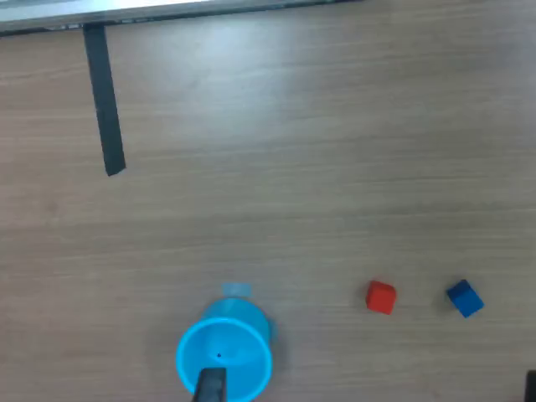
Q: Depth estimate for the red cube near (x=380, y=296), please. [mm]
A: Approx. 549 mm
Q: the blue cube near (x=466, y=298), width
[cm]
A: Approx. 2.5 cm
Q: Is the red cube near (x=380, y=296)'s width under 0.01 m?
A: Nope
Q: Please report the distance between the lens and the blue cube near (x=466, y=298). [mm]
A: Approx. 541 mm
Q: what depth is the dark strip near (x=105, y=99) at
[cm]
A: Approx. 55.5 cm
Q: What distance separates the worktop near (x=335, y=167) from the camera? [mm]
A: Approx. 549 mm
